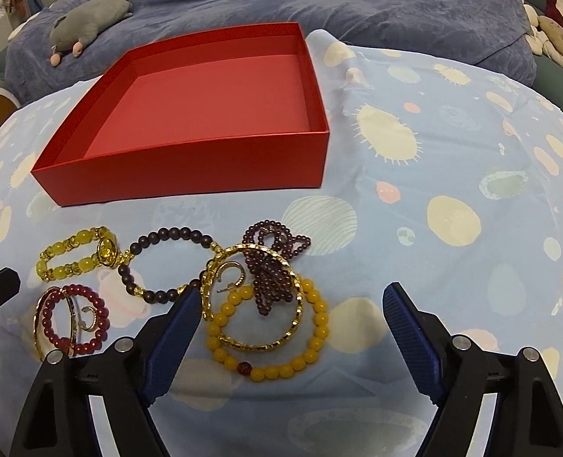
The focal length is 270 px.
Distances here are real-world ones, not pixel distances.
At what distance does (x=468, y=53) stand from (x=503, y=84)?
511mm

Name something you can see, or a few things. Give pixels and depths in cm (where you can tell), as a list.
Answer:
- cloth (488, 231): 16.0 cm
- orange bead bracelet (270, 333)
- dark bead bracelet (170, 266)
- empty red box (187, 178): 17.2 cm
- yellow bead bracelet (74, 257)
- purple bead strand (272, 263)

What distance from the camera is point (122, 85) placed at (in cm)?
27.5

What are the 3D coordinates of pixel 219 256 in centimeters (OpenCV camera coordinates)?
(-3.4, 1.6, 14.7)

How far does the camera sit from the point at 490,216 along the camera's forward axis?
16.7 cm

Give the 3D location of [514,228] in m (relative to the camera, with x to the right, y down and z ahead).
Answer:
(0.188, 0.002, 0.159)

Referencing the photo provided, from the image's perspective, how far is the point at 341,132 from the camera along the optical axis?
0.205 m

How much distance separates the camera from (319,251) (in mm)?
161

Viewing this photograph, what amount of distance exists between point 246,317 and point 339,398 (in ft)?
0.218

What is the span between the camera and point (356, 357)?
0.128 metres

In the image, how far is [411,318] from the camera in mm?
83

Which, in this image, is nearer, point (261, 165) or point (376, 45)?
point (261, 165)

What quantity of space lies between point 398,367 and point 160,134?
0.267 meters

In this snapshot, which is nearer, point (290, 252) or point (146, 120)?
point (290, 252)

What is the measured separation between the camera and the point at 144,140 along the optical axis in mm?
227

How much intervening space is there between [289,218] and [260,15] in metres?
0.769

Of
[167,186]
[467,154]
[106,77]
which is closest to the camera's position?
[167,186]

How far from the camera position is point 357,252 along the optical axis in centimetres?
15.8
